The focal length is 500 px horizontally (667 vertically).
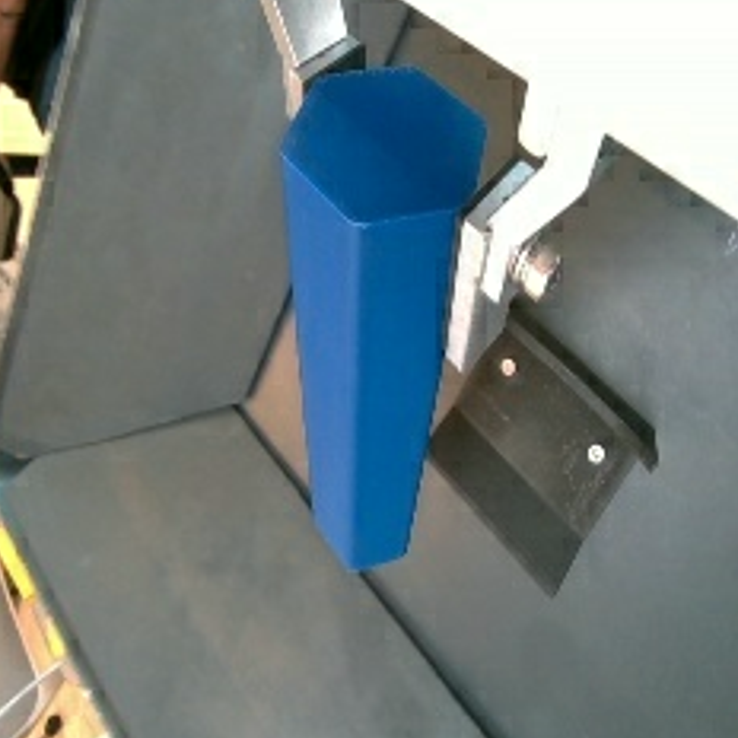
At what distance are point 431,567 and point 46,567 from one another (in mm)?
344

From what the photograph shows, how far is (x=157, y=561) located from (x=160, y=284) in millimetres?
187

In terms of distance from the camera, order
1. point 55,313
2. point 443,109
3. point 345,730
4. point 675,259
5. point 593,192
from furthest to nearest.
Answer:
point 55,313 → point 345,730 → point 593,192 → point 675,259 → point 443,109

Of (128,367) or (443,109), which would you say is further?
(128,367)

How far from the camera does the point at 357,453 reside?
0.156 metres

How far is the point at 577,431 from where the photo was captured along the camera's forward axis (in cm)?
35.1

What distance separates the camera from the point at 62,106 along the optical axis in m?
0.376

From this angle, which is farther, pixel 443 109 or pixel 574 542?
pixel 574 542

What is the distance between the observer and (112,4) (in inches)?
14.06

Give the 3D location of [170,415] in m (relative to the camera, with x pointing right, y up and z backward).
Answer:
(-0.197, -0.034, -0.494)

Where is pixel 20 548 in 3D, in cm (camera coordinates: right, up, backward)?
(-31.7, -12.3, -45.4)

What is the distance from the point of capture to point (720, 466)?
31.8 centimetres

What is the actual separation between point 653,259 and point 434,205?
283 millimetres

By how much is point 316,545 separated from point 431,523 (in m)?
0.110

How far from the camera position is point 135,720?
0.403 meters

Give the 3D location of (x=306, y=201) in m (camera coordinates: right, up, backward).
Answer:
(-0.014, 0.029, -0.115)

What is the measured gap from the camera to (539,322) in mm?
366

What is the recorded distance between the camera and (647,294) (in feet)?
1.084

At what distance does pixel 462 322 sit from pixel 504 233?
22 mm

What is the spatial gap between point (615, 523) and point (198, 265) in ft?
1.217

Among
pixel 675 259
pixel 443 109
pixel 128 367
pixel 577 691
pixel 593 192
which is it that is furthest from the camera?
pixel 128 367

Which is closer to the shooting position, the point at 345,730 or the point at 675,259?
the point at 675,259

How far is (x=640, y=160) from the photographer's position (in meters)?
0.326
